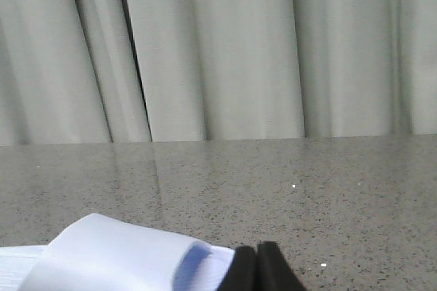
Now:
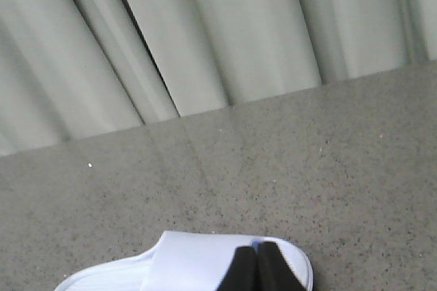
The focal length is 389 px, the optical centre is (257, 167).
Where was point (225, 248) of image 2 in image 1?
[161, 242]
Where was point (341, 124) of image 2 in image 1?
[319, 169]
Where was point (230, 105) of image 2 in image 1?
[208, 140]
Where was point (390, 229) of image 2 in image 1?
[359, 266]
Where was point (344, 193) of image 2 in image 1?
[312, 226]
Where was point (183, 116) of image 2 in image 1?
[155, 141]
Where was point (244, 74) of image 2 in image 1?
[228, 112]
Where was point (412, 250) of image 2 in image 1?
[383, 290]
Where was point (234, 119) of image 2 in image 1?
[208, 150]
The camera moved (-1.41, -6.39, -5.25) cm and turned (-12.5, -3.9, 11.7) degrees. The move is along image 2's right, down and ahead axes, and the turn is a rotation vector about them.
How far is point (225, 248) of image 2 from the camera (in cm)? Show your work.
In image 1: (161, 242)
Lens distortion: small
Corrected for the turn = (161, 242) rotated by (12.5, 3.9, -11.7) degrees = (198, 171)
Parallax in y = 171 - 248 = -77 px
Pixels from centre = 171 - 167 = 4 px
Depth = (focal length * move down - pixels from centre * move ahead) / parallax = (389 * (-6.39) - 4 * (-5.25)) / (-77) = (-2485.71 - (-21)) / (-77) = -2464.71 / (-77) = 32.0 cm
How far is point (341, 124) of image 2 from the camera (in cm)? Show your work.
In image 1: (319, 169)
Lens distortion: small
Corrected for the turn = (319, 169) rotated by (12.5, 3.9, -11.7) degrees = (339, 67)
Parallax in y = 67 - 124 = -57 px
Pixels from centre = 67 - 167 = -100 px
Depth = (focal length * move down - pixels from centre * move ahead) / parallax = (389 * (-6.39) - (-100) * (-5.25)) / (-57) = (-2485.71 - 525) / (-57) = -3010.71 / (-57) = 52.8 cm
